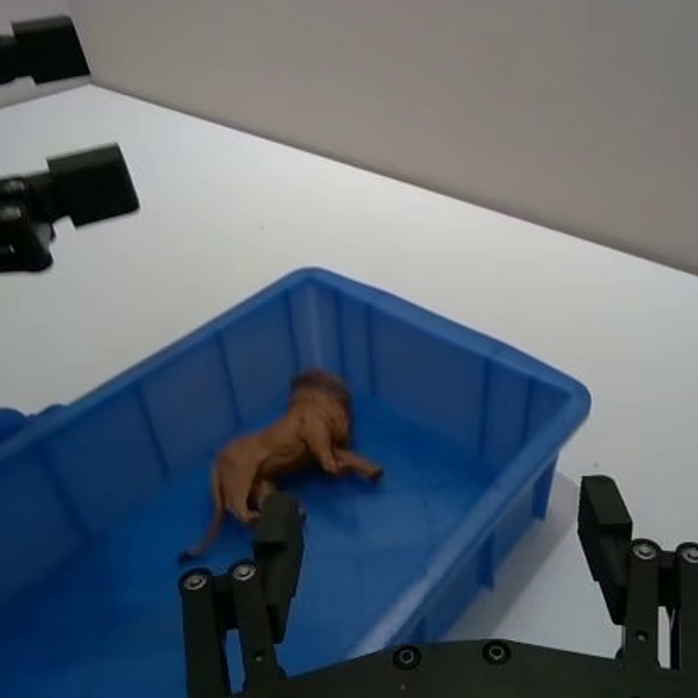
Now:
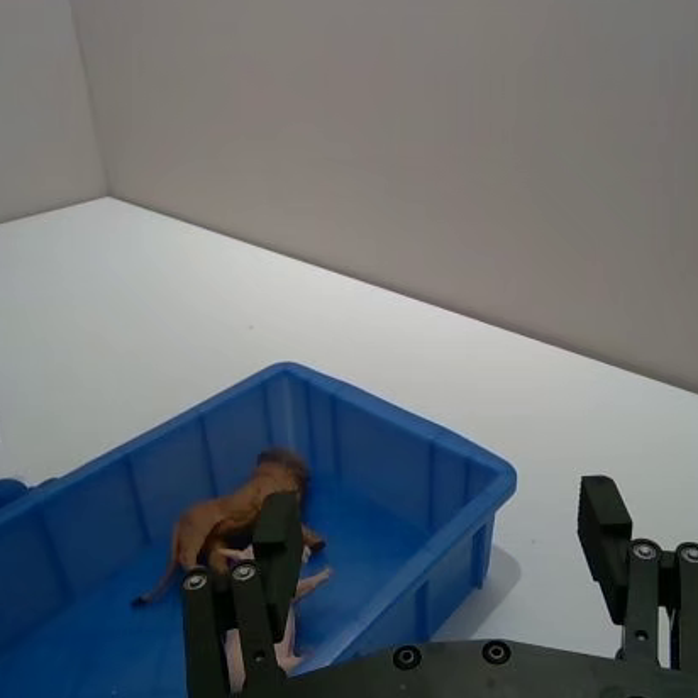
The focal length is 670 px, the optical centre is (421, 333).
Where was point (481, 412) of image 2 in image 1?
[527, 320]
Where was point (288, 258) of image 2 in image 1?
[299, 151]
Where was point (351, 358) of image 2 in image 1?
[377, 261]
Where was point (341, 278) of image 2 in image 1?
[359, 173]
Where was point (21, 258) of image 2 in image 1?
[4, 157]
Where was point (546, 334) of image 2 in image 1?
[592, 232]
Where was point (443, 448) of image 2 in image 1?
[501, 365]
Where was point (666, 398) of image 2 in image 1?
out of view
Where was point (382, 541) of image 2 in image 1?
[428, 468]
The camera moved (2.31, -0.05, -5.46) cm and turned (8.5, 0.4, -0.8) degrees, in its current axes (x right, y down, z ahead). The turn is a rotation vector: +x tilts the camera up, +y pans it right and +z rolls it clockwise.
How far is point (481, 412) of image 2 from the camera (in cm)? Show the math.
Match in image 1: (527, 320)
Lens distortion: small
With the camera's turn undone = (527, 320) rotated by (-8.5, -0.4, 0.8) degrees = (523, 421)
Shift in x = 523 - 481 = 42 px
Pixels from centre = 523 - 421 = 102 px
Depth = (focal length * move right - pixels from centre * move ahead) / shift = (670 * 2.31 - 102 * (-5.46)) / 42 = (1547.7 - (-556.92)) / 42 = 2104.62 / 42 = 50.1 cm
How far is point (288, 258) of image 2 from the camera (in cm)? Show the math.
Match in image 1: (299, 151)
Lens distortion: small
With the camera's turn undone = (299, 151) rotated by (-8.5, -0.4, 0.8) degrees = (300, 253)
Shift in x = 300 - 288 = 12 px
Pixels from centre = 300 - 421 = -121 px
Depth = (focal length * move right - pixels from centre * move ahead) / shift = (670 * 2.31 - (-121) * (-5.46)) / 12 = (1547.7 - 660.66) / 12 = 887.04 / 12 = 73.9 cm
